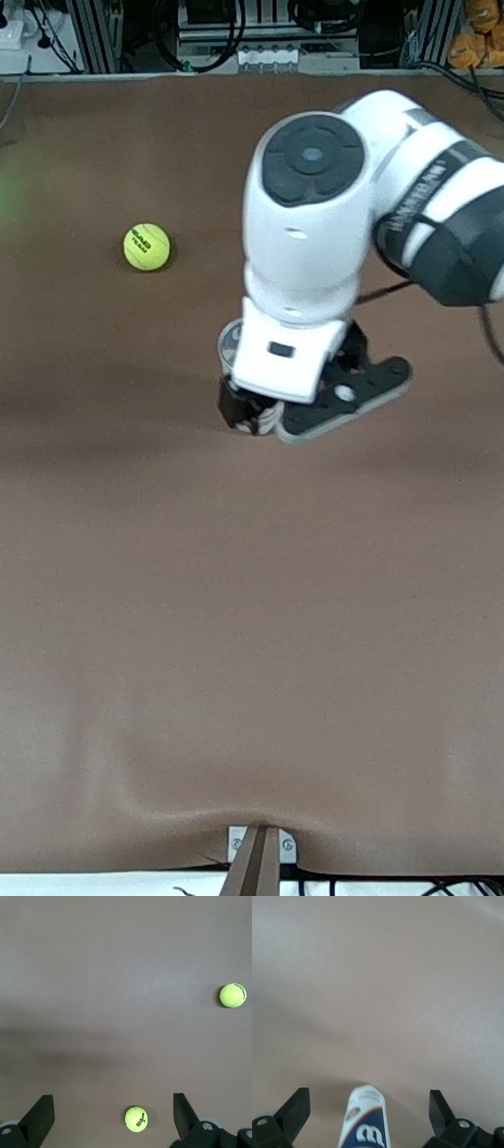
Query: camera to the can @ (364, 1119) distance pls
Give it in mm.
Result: Close to 294mm.
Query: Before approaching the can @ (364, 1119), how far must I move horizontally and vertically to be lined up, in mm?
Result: That's 16mm to the left and 87mm down.
